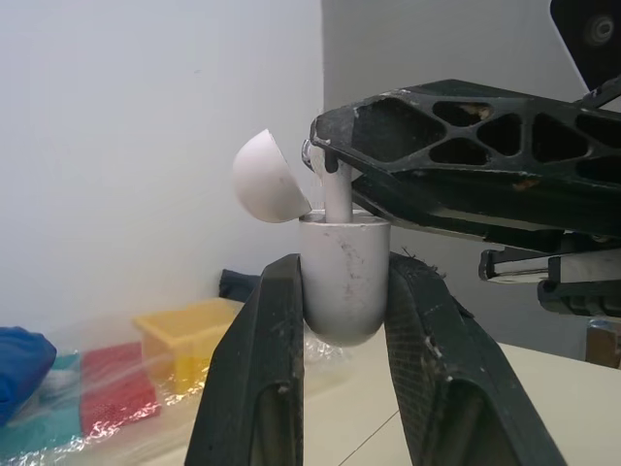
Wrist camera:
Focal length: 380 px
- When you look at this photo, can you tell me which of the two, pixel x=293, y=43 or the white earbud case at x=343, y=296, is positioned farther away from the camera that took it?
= pixel x=293, y=43
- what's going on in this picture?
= a dark gripper is holding a small white rounded container with its lid flipped open while another dark robotic part reaches in at the top, with a few colorful items on a pale table behind.
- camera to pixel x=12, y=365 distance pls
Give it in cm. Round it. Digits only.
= 36
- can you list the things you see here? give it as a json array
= ["white rounded container with open lid", "dark gripper fingers", "dark robotic part with triangular cutouts", "yellow bin", "blue bag-like item", "red item", "teal item", "clear plastic", "pale tabletop"]
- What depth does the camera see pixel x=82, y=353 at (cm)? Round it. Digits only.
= 51
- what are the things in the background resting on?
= a pale, cream-colored tabletop
